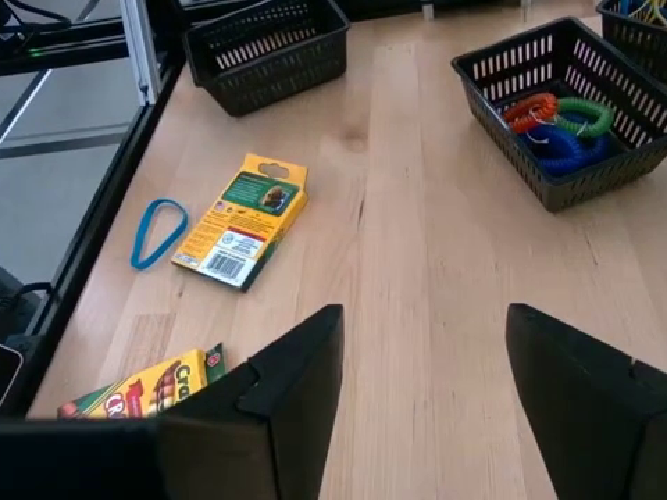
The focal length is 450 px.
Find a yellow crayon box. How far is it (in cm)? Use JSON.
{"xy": [228, 247], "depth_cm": 34.8}
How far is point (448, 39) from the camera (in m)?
0.475
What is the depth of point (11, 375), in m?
0.309
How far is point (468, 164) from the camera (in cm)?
37.1
